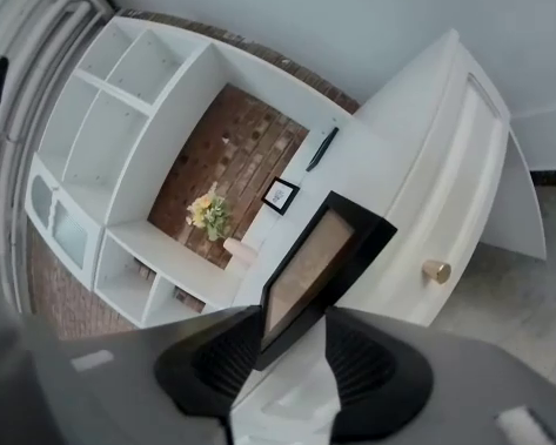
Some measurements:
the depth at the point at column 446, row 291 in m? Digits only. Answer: 0.141
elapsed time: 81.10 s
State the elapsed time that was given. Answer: 81.10 s
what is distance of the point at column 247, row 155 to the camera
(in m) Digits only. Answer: 0.744
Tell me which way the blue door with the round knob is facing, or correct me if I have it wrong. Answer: The door with the round knob is white, not blue.
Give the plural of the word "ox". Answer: Oxen
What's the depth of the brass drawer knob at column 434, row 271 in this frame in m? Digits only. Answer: 0.120
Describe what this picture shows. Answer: A gripper's dark fingers reach toward a black-framed object on a white furniture unit with open shelves, a brick-patterned back and a vase of flowers, all seen tilted.
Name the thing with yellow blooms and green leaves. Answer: It is a bunch of flowers in a pale pink vase.
